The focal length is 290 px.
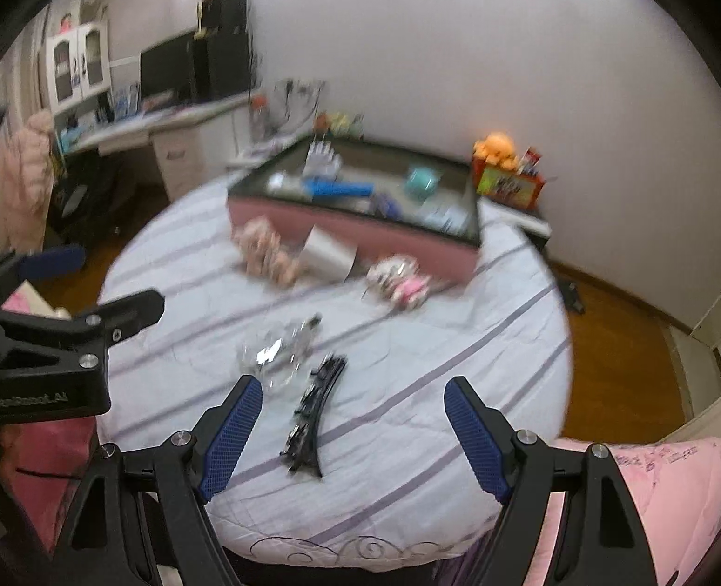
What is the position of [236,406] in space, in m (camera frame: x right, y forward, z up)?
(-0.042, 0.086, -0.038)

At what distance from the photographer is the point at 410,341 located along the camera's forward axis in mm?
234

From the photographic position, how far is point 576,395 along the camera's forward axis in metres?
0.933

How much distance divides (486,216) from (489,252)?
94mm

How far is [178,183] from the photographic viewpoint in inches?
42.00

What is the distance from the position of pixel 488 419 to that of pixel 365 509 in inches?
4.61

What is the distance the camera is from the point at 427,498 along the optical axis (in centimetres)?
14.7

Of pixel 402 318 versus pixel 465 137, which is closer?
pixel 402 318

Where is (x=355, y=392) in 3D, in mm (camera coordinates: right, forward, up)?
(-3, 200, -72)

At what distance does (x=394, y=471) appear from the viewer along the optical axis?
0.160 metres

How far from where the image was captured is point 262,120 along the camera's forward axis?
3.939 ft

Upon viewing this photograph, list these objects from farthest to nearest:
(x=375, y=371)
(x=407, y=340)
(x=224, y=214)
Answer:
1. (x=224, y=214)
2. (x=407, y=340)
3. (x=375, y=371)

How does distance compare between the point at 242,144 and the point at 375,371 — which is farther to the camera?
the point at 242,144

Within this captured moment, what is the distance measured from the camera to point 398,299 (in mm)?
250

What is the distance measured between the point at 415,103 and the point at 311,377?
1.345 metres

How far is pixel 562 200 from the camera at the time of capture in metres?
1.205

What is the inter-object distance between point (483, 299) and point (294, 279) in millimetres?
188

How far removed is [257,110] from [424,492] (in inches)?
60.69

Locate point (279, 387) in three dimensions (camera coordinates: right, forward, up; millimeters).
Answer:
(-59, 196, -68)

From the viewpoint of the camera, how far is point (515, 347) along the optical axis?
23.5 centimetres

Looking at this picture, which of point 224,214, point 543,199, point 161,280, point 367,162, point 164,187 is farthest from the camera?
point 164,187

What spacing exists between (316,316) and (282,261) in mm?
59

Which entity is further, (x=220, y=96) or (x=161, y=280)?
(x=220, y=96)
